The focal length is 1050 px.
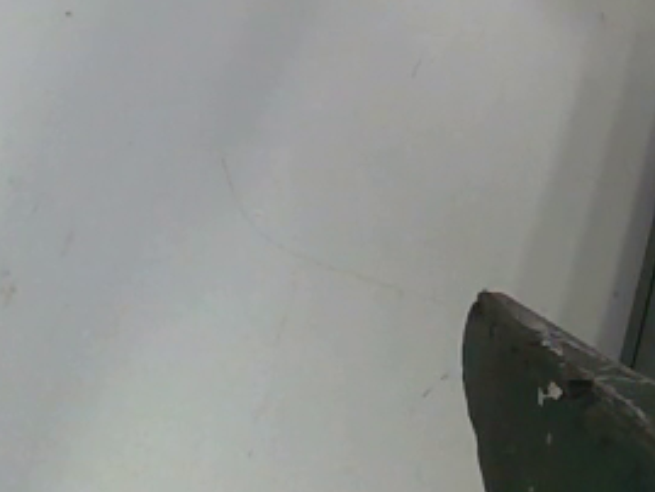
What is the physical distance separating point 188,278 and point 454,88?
16.2 centimetres

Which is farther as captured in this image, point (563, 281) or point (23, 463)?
point (563, 281)

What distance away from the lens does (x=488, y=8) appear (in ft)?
1.698

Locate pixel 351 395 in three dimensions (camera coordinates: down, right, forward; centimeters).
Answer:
(5.9, 0.8, 42.4)

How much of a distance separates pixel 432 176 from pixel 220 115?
99mm

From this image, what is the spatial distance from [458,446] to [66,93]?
215 millimetres

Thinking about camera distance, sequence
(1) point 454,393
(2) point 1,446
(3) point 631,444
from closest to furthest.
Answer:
1. (3) point 631,444
2. (2) point 1,446
3. (1) point 454,393

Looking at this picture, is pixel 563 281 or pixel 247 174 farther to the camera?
pixel 563 281

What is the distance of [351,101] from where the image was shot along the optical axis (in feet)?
1.550

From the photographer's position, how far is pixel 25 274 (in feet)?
1.295

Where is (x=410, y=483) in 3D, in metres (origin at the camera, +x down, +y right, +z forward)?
(0.092, 0.031, 0.421)

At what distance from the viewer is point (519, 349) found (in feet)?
0.419

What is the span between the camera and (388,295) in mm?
446

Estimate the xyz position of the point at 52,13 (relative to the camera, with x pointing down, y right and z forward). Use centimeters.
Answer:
(-10.0, -11.9, 43.6)

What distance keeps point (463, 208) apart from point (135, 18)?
0.167 meters

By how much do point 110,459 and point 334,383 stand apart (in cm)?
9.5

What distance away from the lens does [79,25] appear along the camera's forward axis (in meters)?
0.438

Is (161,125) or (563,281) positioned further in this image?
(563,281)

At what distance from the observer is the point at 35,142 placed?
414 mm

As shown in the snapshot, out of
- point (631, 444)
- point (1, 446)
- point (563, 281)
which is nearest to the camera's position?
point (631, 444)

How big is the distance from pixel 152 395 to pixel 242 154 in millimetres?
111

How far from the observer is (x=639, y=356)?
452 millimetres

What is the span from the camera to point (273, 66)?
46.4 centimetres
